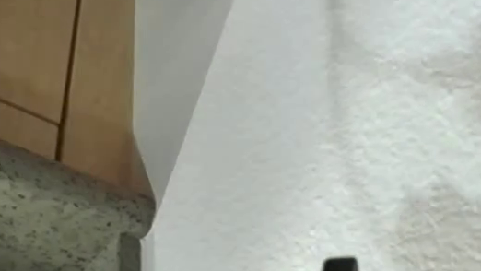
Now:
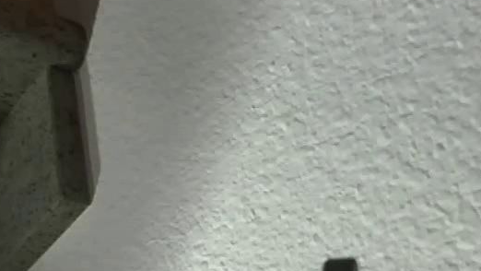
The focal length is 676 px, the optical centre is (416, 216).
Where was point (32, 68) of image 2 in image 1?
[105, 236]
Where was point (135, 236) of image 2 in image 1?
out of view
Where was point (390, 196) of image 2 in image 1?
out of view
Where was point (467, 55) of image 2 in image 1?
out of view
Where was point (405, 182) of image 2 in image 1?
out of view
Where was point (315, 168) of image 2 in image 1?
out of view
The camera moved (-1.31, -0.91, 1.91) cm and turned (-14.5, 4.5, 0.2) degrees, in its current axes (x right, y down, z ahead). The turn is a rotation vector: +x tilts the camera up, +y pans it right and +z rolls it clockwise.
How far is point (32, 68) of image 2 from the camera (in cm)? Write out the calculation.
In image 1: (105, 236)
Lens distortion: small
Without the rotation = (105, 236) rotated by (14.5, -4.5, -0.2) degrees = (29, 61)
Shift in y = 61 - 68 = -7 px, too small to triangulate
Estimated depth: about 45.2 cm
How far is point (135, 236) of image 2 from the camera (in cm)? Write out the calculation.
In image 1: out of view, so can't triangulate
Estimated depth: about 36.6 cm
